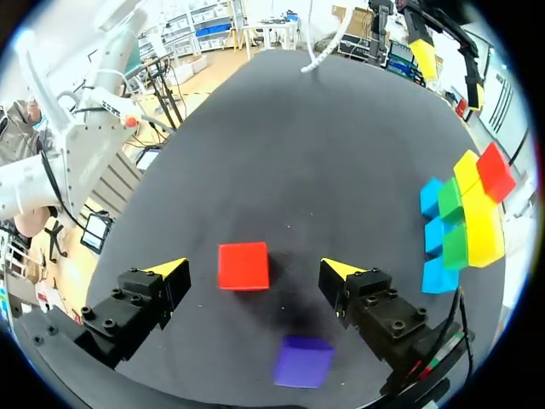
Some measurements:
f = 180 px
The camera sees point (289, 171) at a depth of 0.171 metres.
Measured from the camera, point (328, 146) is 0.185 metres away.
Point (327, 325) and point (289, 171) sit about 0.139 metres from each other.
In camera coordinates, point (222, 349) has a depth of 0.095 metres.
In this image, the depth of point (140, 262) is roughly 0.135 metres.
